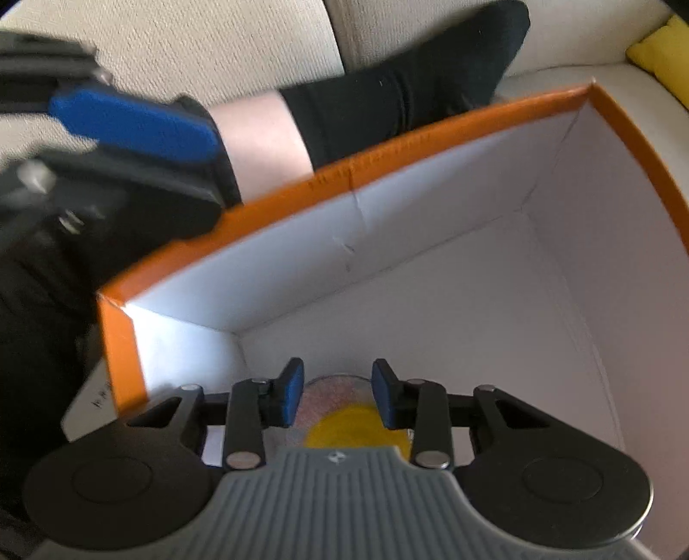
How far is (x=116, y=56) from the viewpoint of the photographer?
14.8 cm

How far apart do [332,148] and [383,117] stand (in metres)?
0.04

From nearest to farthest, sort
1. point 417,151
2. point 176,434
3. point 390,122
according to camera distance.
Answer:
point 176,434
point 417,151
point 390,122

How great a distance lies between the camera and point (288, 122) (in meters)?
0.19

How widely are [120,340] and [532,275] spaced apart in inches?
7.74

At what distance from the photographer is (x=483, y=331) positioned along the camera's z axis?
156 millimetres

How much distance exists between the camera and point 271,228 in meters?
0.09

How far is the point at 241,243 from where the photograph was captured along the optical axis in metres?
0.09

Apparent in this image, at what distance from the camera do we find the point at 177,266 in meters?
0.09

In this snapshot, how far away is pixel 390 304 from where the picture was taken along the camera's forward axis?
168mm

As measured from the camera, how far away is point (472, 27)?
0.19 m

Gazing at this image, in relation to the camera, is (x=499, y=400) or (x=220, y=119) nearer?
(x=499, y=400)

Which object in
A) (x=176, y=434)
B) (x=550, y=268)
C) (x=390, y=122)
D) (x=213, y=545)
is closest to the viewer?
(x=213, y=545)

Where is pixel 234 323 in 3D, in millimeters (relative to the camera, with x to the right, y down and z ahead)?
(-53, 17, 162)

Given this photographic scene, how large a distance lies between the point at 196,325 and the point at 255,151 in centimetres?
10.9

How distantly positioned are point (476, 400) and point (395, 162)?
0.227 ft

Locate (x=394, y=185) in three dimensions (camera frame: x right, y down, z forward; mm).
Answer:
(18, -33, 96)

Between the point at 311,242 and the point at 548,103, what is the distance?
9.6cm

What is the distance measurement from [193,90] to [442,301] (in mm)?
225

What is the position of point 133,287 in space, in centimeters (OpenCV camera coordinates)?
(-6.6, -0.1, 9.2)

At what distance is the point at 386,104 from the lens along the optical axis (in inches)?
7.88

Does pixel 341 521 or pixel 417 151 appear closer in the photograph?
pixel 341 521

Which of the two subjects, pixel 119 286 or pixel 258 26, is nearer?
pixel 119 286
